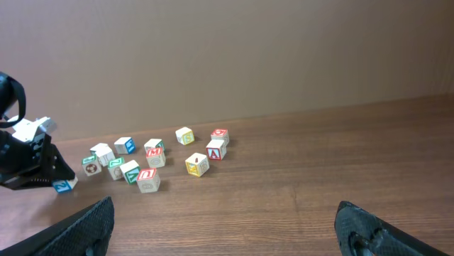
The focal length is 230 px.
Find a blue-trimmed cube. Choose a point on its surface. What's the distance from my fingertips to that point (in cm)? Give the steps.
Where the fingertips would meet: at (224, 212), depth ≈ 9.5 cm
Blue-trimmed cube: at (126, 145), depth ≈ 54.0 cm
Forward = object depth − fingertip depth = 54.0 − 9.5 = 44.5 cm
Right of the fingertips ≈ -23.1 cm
Down from the fingertips ≈ 0.7 cm
Distance = √(forward² + right² + down²) = √(44.5² + (-23.1)² + 0.7²) = 50.1 cm
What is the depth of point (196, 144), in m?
0.538
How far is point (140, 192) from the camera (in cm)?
41.0
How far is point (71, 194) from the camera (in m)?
0.434
